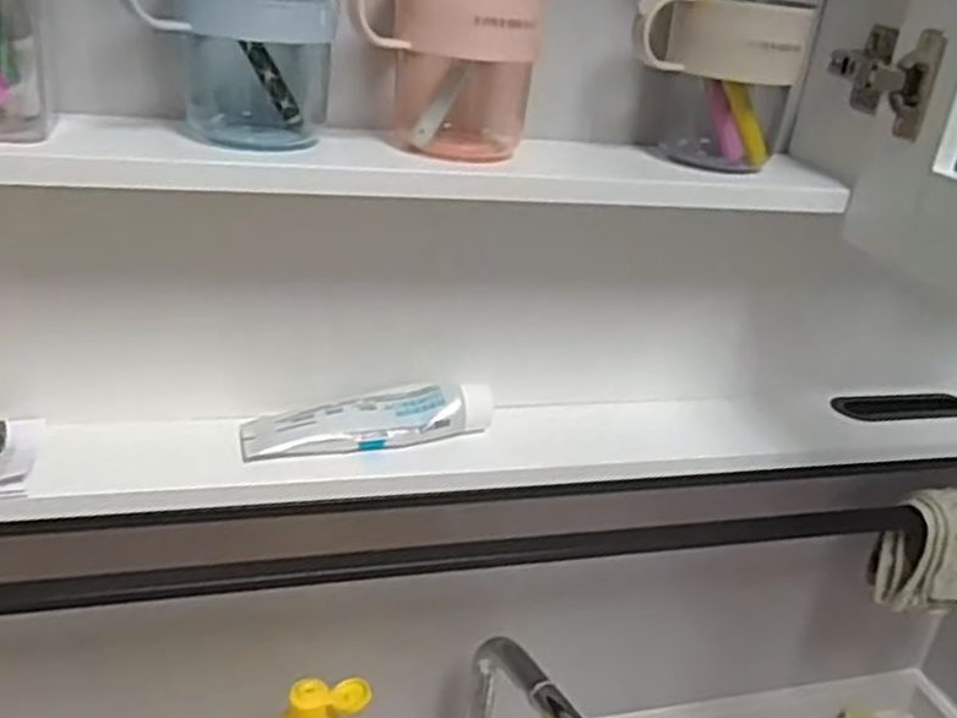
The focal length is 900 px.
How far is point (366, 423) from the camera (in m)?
0.58
